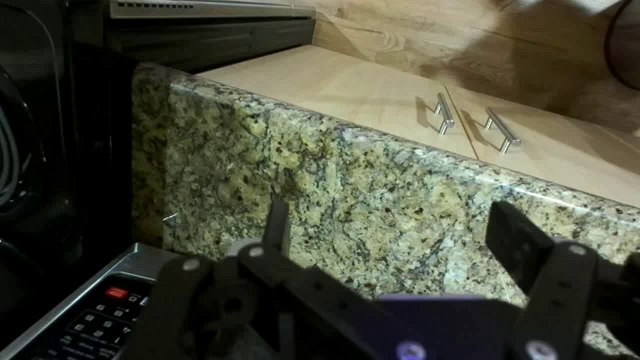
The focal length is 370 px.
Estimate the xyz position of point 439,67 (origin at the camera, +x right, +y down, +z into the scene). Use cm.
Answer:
(30.9, -30.0, 97.0)

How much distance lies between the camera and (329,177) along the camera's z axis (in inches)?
14.44

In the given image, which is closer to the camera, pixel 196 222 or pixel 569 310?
pixel 569 310

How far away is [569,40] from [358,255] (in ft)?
2.83

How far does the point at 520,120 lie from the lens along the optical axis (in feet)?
2.37

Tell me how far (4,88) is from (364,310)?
0.40m

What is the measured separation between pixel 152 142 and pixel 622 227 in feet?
1.55

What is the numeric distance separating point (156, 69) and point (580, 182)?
0.51m

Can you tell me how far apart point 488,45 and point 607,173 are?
535 mm

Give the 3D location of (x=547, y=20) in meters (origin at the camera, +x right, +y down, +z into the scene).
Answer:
(0.543, -0.388, 0.887)

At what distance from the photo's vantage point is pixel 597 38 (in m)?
0.88

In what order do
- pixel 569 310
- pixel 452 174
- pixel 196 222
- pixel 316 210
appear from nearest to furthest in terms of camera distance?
pixel 569 310
pixel 452 174
pixel 316 210
pixel 196 222

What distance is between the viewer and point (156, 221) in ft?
1.50

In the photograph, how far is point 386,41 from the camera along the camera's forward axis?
968 mm

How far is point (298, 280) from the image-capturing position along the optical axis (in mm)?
94

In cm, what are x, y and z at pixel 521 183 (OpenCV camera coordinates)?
(18.4, 0.3, 33.8)

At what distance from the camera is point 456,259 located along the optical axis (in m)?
0.37

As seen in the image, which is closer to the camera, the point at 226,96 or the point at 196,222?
the point at 226,96

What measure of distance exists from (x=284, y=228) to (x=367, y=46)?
935mm

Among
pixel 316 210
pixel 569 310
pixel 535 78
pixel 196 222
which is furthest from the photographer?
pixel 535 78

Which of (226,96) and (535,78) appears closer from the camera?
(226,96)

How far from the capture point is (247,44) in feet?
1.95

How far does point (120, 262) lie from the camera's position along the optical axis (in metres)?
0.44
